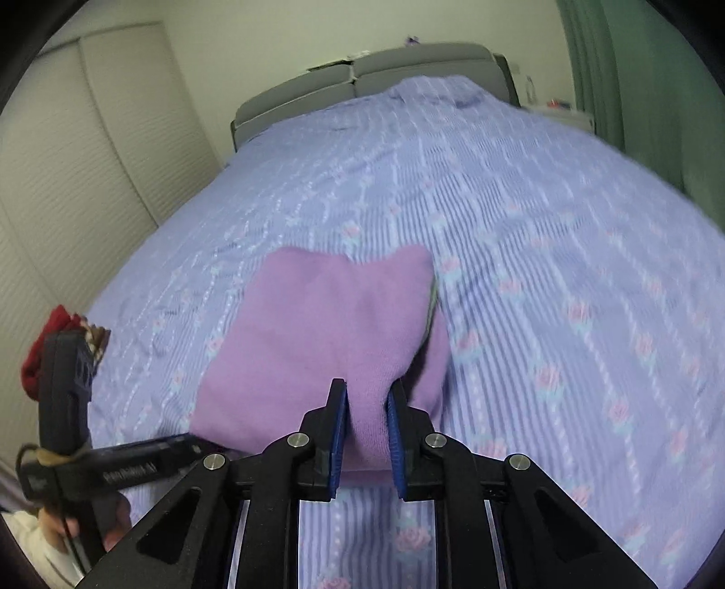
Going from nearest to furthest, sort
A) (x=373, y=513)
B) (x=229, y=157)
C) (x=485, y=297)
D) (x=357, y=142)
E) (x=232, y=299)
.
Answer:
(x=373, y=513), (x=485, y=297), (x=232, y=299), (x=357, y=142), (x=229, y=157)

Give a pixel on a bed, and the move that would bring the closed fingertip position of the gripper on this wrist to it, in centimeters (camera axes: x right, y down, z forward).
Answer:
(521, 218), offset (17.3, -14.0, 13.5)

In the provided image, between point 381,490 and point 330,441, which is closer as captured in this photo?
point 330,441

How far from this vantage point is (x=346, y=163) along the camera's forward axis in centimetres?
51.2

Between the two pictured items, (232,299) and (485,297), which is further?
(232,299)

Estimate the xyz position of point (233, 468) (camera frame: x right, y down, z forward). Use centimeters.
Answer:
(-3.7, 4.4, 6.3)

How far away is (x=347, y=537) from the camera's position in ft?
0.419

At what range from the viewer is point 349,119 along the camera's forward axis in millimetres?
1006

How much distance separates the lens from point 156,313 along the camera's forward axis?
365 millimetres

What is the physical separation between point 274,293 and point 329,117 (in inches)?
51.28

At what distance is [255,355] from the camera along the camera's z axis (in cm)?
16.1

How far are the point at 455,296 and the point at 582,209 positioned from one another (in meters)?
0.219

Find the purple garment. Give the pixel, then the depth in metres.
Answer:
[317, 326], 0.165 metres

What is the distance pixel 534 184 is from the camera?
1.002ft

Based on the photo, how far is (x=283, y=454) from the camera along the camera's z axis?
6.6 cm

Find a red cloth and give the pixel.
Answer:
(39, 354)

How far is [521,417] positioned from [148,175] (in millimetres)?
2176

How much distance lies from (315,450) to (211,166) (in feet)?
8.471

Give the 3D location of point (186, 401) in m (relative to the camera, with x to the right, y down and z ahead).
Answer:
(-0.175, 0.088, 0.224)

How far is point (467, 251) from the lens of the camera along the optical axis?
254 mm

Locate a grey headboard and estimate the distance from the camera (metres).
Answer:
(363,77), 1.245 metres
